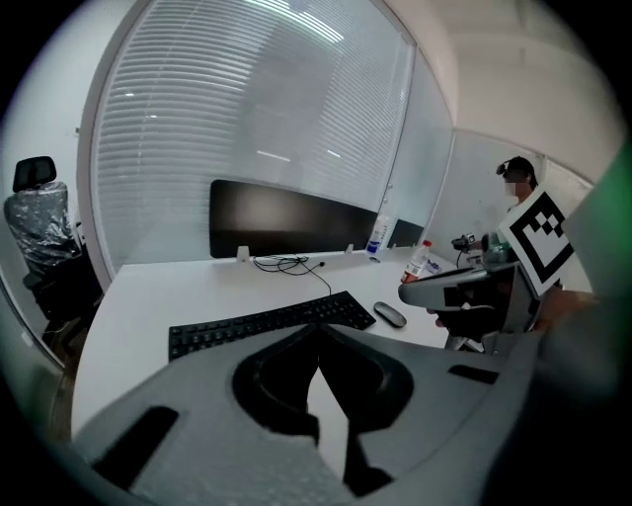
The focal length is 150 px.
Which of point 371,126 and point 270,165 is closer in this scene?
point 270,165

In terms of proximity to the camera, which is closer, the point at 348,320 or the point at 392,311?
the point at 348,320

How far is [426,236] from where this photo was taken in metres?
1.632

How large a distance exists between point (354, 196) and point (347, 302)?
517 mm

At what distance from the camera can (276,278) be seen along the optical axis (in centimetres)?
45.1

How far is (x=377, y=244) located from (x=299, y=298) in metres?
0.659

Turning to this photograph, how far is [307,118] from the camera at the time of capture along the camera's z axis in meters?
0.411

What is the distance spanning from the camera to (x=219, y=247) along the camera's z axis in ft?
1.366

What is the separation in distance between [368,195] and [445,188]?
152.0 centimetres

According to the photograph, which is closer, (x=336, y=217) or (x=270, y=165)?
(x=270, y=165)

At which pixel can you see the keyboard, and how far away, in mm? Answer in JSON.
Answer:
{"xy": [266, 325], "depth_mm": 267}

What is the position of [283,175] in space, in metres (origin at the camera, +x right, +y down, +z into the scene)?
(-0.108, -0.264, 0.470)

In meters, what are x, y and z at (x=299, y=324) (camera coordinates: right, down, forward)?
(-0.033, 0.151, 0.294)

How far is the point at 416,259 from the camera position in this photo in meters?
0.518

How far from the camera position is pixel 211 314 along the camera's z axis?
268mm

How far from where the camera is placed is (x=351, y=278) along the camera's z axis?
57.0 cm

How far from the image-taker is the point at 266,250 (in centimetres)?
51.7

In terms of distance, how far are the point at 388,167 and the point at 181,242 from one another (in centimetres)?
102.1
